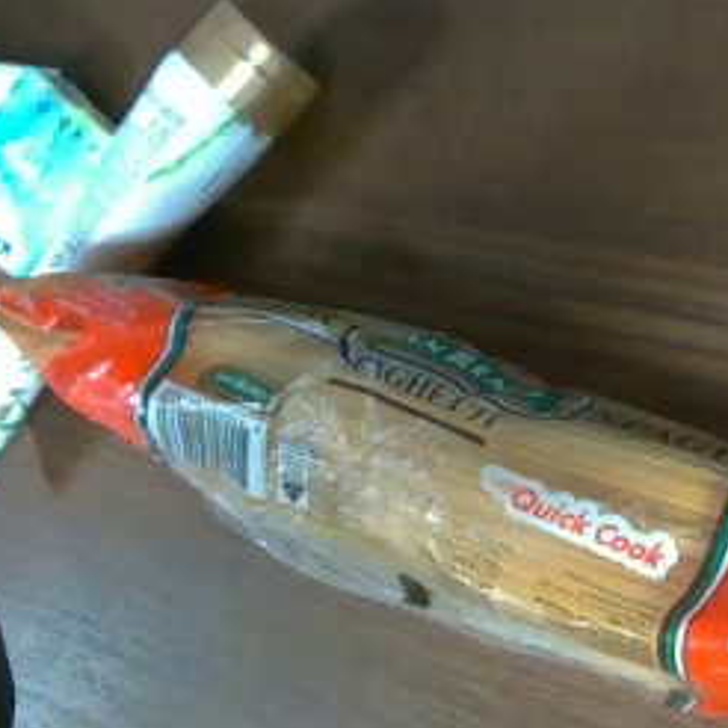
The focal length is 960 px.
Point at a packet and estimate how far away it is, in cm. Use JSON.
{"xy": [608, 540], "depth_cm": 22.6}
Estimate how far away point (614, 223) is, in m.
0.306
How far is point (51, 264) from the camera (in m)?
0.354
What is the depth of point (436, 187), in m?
0.338
